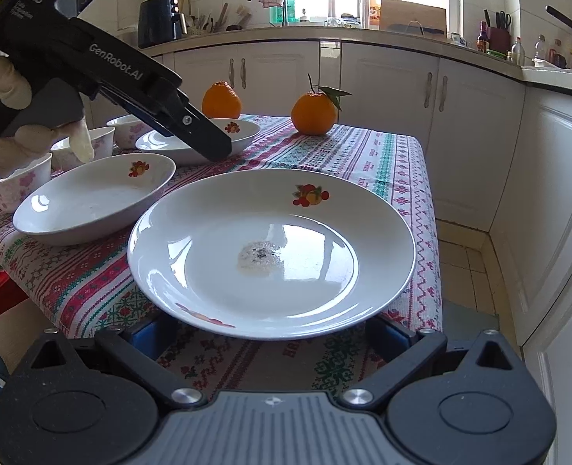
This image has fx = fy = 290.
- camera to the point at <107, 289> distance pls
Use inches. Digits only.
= 6.6
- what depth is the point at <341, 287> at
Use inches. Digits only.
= 6.2
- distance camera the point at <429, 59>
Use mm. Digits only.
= 848
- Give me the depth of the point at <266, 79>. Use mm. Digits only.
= 1138
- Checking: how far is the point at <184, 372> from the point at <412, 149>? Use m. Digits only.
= 0.492
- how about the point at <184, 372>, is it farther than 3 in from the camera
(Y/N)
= Y
